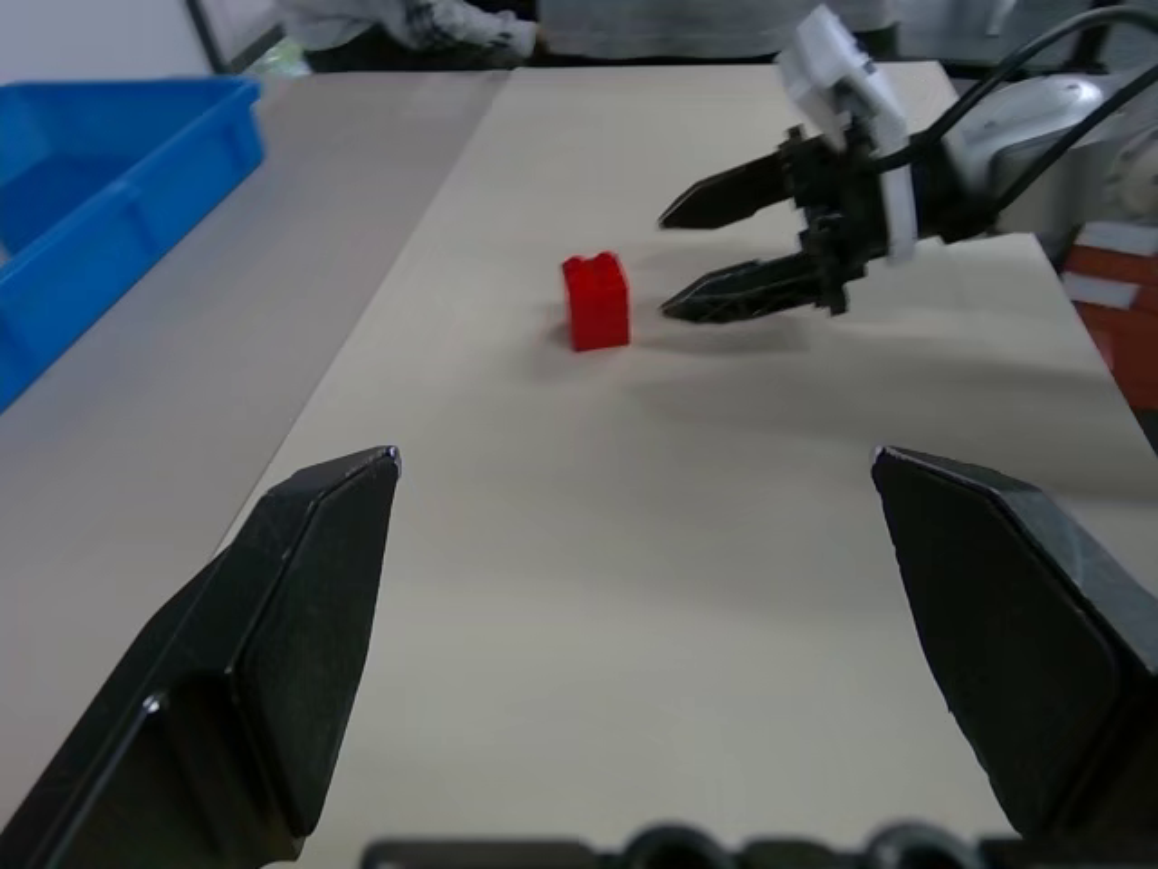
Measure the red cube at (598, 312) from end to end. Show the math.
True size: about 4.7 cm
Opposite edges: (592, 255), (602, 348)
Apparent size = sqrt((602 - 592)^2 + (348 - 255)^2) = 94 px
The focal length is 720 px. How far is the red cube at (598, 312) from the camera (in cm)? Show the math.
Distance from the camera = focal length * true size / apparent size = 720 * 4.7 / 94 = 36.0 cm
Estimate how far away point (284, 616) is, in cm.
6.5
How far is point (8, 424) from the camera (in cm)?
37.3
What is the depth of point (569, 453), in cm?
32.1
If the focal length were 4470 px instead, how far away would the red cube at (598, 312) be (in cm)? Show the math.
Distance from the camera = focal length * true size / apparent size = 4470 * 4.7 / 94 = 223.5 cm
